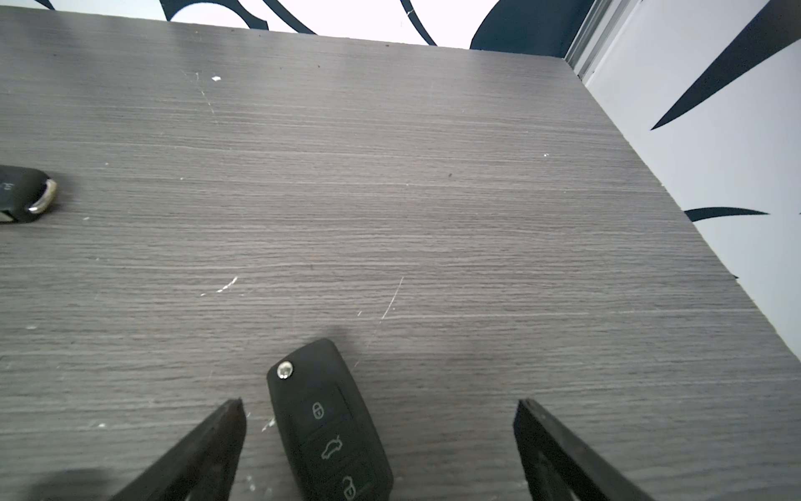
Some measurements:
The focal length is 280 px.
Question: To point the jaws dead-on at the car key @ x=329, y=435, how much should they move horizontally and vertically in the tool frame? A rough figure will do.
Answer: 25 mm to the left, 23 mm down

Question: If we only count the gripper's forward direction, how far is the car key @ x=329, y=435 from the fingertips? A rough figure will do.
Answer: 7 mm

